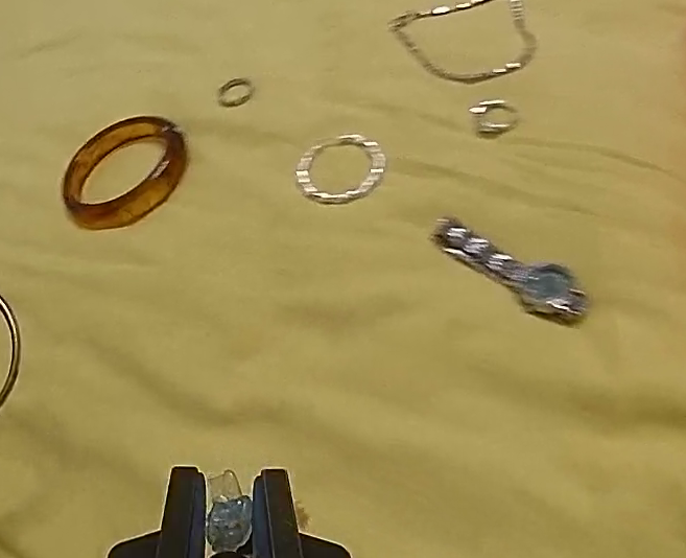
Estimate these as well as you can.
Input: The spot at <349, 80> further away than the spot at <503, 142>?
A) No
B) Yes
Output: B
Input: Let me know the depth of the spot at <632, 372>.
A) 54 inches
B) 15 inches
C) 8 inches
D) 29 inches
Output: C
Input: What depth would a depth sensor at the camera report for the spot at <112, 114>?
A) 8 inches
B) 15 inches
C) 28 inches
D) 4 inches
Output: B
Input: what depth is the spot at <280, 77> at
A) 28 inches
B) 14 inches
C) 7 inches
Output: B
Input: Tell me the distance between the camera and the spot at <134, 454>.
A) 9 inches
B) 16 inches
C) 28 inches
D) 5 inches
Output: A
